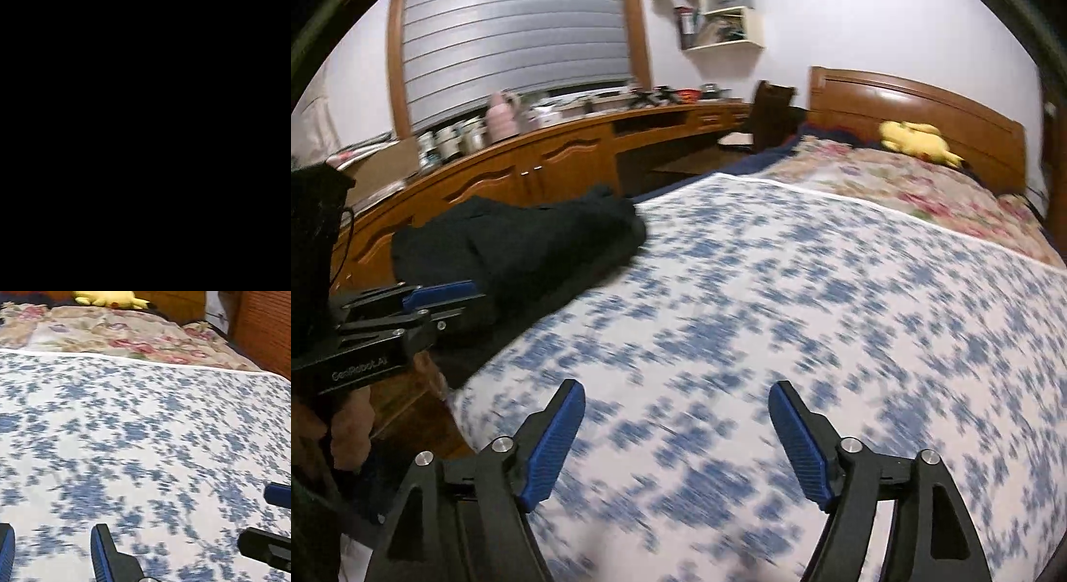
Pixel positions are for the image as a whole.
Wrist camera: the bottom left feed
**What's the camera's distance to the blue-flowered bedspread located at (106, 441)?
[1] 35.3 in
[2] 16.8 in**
2

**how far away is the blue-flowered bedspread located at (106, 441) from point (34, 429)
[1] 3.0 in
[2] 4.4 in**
2

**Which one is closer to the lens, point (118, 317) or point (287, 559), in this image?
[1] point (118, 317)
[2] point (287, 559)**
2

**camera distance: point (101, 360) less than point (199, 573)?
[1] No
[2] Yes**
1

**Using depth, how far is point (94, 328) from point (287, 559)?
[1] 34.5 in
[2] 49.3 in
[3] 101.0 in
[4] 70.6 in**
2

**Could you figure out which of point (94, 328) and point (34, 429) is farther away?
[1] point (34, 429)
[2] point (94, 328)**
2

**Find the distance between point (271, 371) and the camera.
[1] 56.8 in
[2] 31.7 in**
1

